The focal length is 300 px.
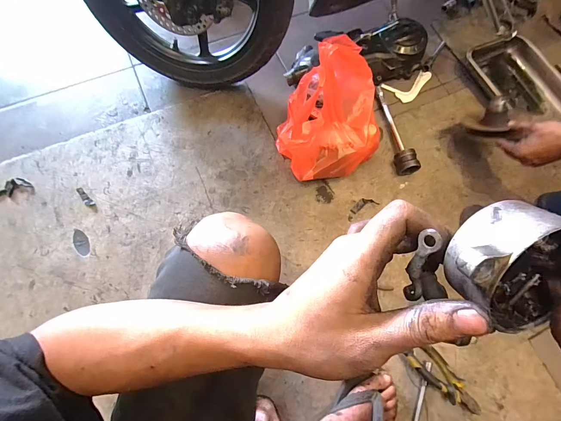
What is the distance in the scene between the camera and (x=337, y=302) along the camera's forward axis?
16.8cm

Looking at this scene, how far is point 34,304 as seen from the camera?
668 mm

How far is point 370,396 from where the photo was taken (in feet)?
1.945

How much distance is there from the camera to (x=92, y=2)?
67.8 cm

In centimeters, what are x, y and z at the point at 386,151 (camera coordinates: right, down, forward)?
(28.4, -15.9, 81.4)

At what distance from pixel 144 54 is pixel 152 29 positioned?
0.209 ft

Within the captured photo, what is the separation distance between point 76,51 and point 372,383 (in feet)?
4.533

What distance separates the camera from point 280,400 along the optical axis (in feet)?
2.071

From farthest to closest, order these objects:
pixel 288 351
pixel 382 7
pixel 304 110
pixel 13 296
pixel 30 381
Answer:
pixel 382 7 → pixel 13 296 → pixel 304 110 → pixel 30 381 → pixel 288 351

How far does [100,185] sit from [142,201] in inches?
4.36

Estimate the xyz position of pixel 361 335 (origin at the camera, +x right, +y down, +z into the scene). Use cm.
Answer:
(4.4, 6.8, 16.6)

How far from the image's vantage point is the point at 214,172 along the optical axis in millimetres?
778

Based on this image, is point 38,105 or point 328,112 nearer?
point 328,112

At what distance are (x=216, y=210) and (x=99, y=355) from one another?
0.521m

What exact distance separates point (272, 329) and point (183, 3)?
2.202 feet

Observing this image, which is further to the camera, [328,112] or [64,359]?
[328,112]

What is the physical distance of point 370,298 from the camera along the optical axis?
0.172 m

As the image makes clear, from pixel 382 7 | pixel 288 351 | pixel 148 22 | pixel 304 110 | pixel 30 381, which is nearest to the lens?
pixel 288 351

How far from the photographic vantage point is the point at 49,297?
668 mm

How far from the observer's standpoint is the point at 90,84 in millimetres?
812

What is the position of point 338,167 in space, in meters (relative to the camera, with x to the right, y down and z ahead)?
(0.138, -0.103, 0.723)

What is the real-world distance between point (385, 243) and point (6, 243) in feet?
2.811

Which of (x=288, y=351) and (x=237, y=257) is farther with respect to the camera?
(x=237, y=257)
